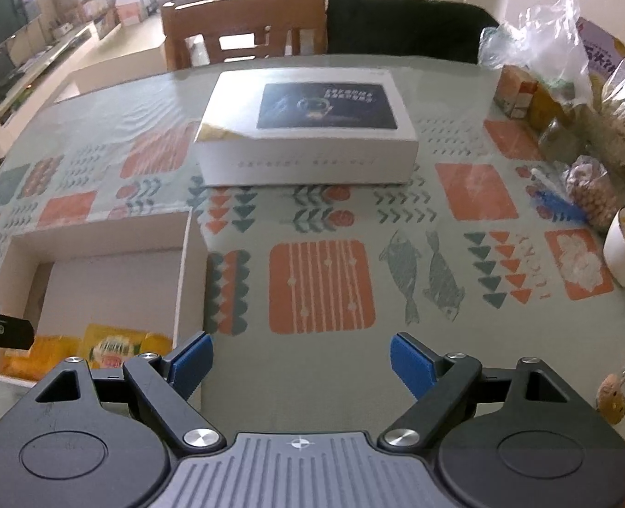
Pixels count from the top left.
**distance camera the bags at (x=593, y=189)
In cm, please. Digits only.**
35.6

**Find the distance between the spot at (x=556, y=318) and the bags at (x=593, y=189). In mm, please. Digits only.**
207

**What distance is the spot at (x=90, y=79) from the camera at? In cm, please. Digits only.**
168.5

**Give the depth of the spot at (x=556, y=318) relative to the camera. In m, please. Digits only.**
0.310

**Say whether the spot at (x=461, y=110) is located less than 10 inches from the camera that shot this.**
no

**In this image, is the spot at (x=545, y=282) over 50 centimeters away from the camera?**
no

